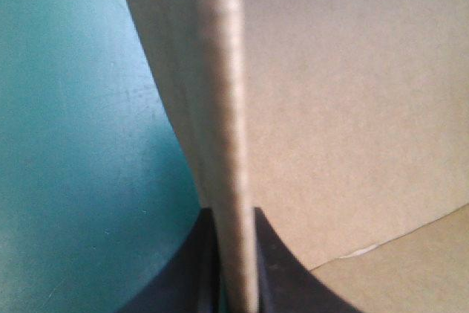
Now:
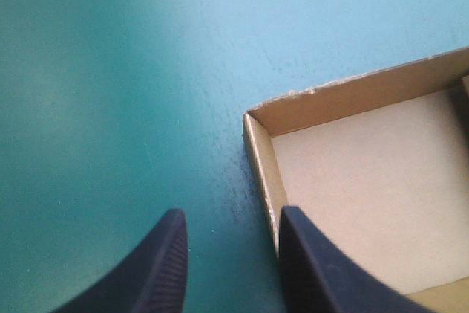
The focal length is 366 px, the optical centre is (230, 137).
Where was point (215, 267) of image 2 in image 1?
[134, 257]
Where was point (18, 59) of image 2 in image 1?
out of view
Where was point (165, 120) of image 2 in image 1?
[85, 61]
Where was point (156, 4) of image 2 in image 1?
out of view
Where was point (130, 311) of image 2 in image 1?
on the gripper
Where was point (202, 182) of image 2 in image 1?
[129, 149]
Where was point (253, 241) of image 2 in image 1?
[186, 228]
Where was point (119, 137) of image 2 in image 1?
[14, 74]
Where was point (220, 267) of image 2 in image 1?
[140, 257]
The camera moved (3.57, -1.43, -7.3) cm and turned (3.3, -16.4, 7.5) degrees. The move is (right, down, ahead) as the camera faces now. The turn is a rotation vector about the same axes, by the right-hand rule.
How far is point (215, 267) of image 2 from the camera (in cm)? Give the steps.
In image 1: (134, 257)
Lens distortion: small
With the camera's turn undone = (134, 257) rotated by (-3.3, 16.4, -7.5) degrees = (257, 282)
Disparity in x = 257 − 215 = 42 px
Pixels from centre = 257 − 230 = 27 px
Depth = (focal length × move right − pixels from centre × move ahead) / disparity = (366 × 3.57 − 27 × (-7.3)) / 42 = (1306.62 − (-197.1)) / 42 = 1503.72 / 42 = 35.8 cm
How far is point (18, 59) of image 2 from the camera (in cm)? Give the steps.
In image 1: out of view, so can't triangulate
Depth ≈ 41.2 cm
